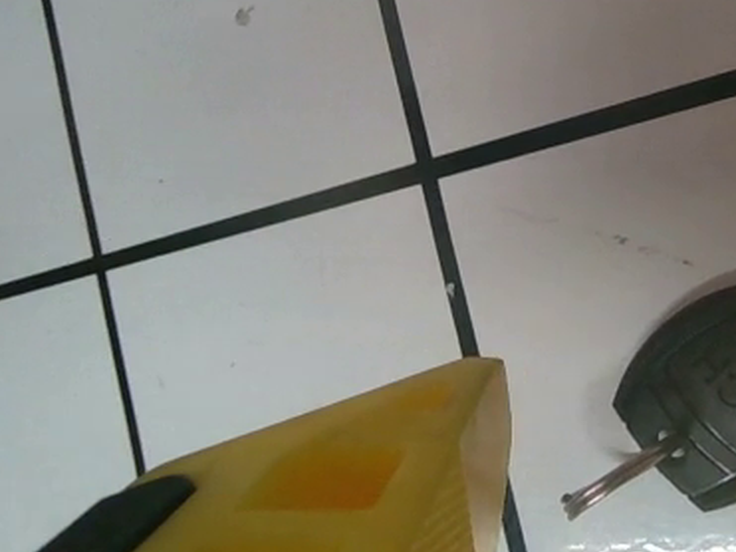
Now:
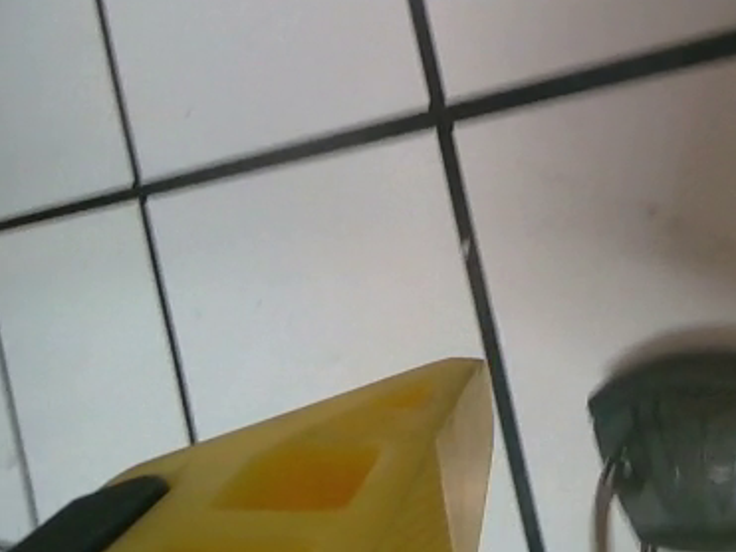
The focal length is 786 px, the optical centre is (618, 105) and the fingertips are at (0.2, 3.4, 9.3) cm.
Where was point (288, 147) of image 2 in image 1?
[267, 208]
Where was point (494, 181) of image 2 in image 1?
[479, 226]
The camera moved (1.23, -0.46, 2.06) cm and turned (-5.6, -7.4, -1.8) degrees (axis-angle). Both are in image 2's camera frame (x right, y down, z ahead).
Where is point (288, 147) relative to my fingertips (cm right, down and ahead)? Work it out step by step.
Match in image 1: (267, 208)
Lens distortion: small
With the camera's turn undone = (267, 208) rotated by (5.6, 7.4, 1.8) degrees = (383, 119)
Shift in x = 383 - 288 = 95 px
Pixels from centre = 383 - 618 = -235 px
Depth = (focal length * move right - pixels from centre * move ahead) / shift = (786 * 1.23 - (-235) * 2.06) / 95 = (966.78 - (-484.1)) / 95 = 1450.88 / 95 = 15.3 cm
Right of the camera = (x - centre x) * depth / focal length = (288 - 618) * 15.3 / 786 = -6.4 cm
Down from the camera = (y - centre y) * depth / focal length = (147 - 105) * 15.3 / 786 = 0.8 cm
From the fingertips = (right, down, depth) - fingertips = (-6.4, 0.8, 15.3) - (0.2, 3.4, 9.3) = (-6.6, -2.6, 6.0) cm
Would closing now pinch that exact spot? no
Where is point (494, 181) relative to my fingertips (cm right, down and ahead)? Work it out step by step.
Match in image 1: (479, 226)
Lens distortion: small
With the camera's turn undone = (479, 226) rotated by (5.6, 7.4, 1.8) degrees = (580, 144)
Shift in x = 580 - 494 = 86 px
Pixels from centre = 580 - 618 = -38 px
Depth = (focal length * move right - pixels from centre * move ahead) / shift = (786 * 1.23 - (-38) * 2.06) / 86 = (966.78 - (-78.28)) / 86 = 1045.06 / 86 = 12.2 cm
Right of the camera = (x - centre x) * depth / focal length = (494 - 618) * 12.2 / 786 = -1.9 cm
Down from the camera = (y - centre y) * depth / focal length = (181 - 105) * 12.2 / 786 = 1.2 cm
From the fingertips = (right, down, depth) - fingertips = (-1.9, 1.2, 12.2) - (0.2, 3.4, 9.3) = (-2.1, -2.2, 2.9) cm
Would closing now pinch that exact spot? no
